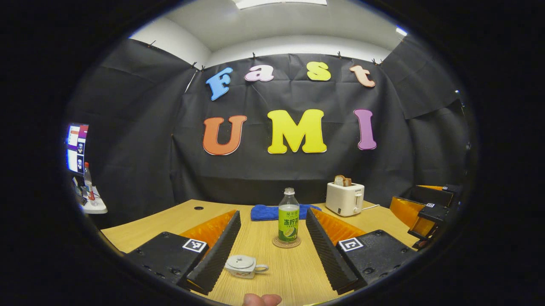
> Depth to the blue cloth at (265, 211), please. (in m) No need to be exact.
0.60 metres
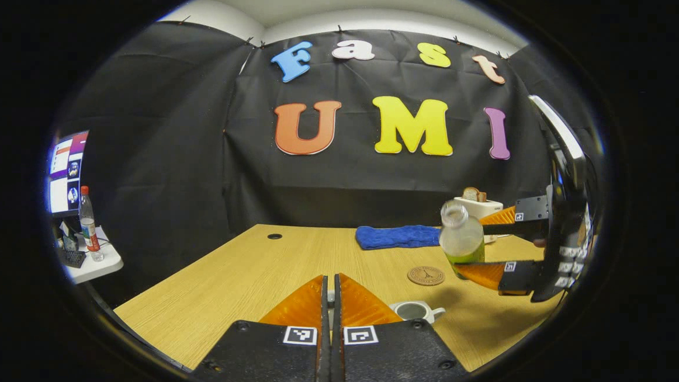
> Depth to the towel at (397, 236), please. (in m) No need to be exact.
0.58 metres
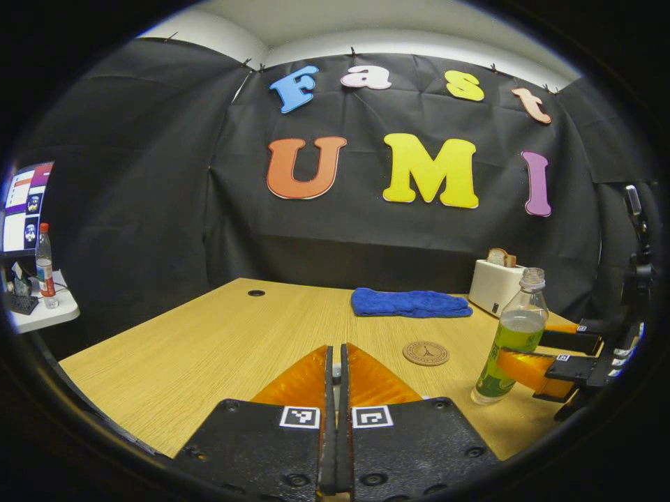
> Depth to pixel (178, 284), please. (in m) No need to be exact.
0.73 metres
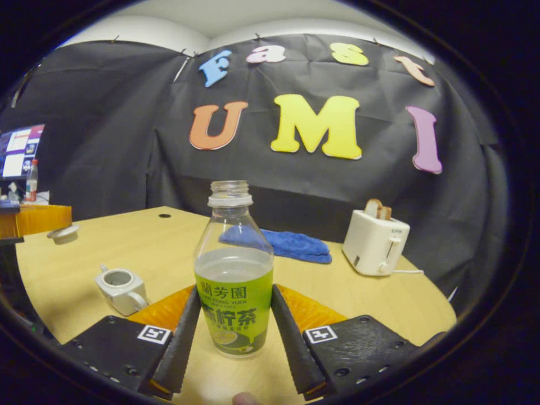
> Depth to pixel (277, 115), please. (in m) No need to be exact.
0.71 metres
